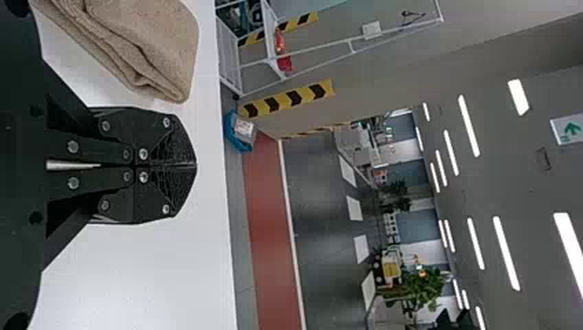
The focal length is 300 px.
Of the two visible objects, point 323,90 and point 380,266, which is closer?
point 323,90

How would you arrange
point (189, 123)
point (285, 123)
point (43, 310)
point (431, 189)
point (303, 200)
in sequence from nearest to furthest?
1. point (43, 310)
2. point (189, 123)
3. point (285, 123)
4. point (303, 200)
5. point (431, 189)

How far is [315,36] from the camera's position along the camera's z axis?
2.342 meters

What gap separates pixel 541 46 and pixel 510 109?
216.5cm

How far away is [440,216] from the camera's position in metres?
13.083

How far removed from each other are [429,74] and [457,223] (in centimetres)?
888.7

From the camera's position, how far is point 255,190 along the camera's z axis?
2.487 meters

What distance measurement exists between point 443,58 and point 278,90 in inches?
47.24

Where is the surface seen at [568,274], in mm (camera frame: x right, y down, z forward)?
(3096, 1257, 3371)

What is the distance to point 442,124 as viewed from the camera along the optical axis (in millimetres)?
8208

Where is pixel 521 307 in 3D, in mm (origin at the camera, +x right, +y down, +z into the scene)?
(3909, 2487, 5122)

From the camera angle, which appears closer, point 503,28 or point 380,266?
point 503,28

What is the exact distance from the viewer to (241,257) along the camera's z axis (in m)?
2.066

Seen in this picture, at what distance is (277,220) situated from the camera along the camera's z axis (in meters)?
2.801

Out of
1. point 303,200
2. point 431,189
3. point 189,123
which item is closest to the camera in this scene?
point 189,123

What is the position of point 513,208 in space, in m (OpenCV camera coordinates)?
(3.353, 0.687, 4.558)

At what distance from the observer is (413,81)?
7.485ft

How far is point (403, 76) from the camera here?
7.141 feet

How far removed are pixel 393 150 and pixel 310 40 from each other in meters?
12.900

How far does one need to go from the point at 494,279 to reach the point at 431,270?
265.6cm

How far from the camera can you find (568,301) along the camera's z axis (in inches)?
138.87

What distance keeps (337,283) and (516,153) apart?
309.4 centimetres
